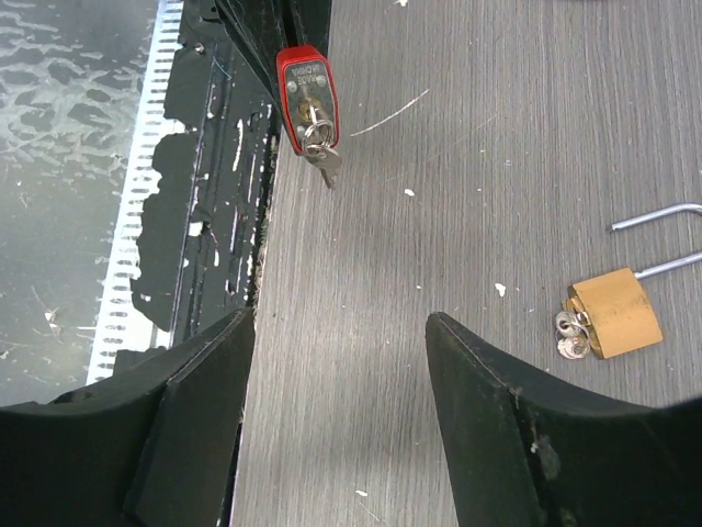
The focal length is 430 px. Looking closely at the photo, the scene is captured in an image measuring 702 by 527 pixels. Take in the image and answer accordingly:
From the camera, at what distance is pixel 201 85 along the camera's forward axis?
39.7cm

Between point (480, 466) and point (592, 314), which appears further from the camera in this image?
point (592, 314)

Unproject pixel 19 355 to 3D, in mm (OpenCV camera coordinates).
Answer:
(-274, 73, 358)

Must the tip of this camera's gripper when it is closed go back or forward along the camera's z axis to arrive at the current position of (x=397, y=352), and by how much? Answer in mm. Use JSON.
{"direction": "forward", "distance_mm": 182}

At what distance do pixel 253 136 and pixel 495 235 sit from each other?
22.4 cm

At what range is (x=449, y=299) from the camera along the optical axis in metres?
0.336

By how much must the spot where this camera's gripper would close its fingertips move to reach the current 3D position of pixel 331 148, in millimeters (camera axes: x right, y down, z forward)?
(-3, -62, 11)

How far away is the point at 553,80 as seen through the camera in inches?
14.38

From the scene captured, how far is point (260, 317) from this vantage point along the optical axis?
0.348 metres

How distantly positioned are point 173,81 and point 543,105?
1.091 ft

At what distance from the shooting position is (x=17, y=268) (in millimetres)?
376

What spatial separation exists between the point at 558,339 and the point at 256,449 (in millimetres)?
243

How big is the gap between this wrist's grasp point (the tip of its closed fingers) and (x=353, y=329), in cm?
19.2

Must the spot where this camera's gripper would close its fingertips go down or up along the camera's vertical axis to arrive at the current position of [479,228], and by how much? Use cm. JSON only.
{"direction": "up", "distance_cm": 4.9}

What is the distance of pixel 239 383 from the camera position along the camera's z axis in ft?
0.435

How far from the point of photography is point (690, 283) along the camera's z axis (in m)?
0.319

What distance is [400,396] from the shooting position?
324 mm

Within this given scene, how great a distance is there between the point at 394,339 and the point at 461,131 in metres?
0.184

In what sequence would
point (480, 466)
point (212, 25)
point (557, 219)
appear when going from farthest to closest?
1. point (212, 25)
2. point (557, 219)
3. point (480, 466)

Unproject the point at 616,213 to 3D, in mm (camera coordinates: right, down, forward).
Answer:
(214, -43, 336)

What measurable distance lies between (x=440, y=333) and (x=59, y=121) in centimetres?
43.6

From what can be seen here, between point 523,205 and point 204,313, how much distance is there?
0.896 feet

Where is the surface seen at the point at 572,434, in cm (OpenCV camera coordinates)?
(2.9, 2.1, 5.5)

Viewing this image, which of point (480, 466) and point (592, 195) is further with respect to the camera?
point (592, 195)

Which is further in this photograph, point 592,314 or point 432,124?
point 432,124

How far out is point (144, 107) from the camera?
398mm

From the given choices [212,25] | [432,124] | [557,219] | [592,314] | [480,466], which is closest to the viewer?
[480,466]
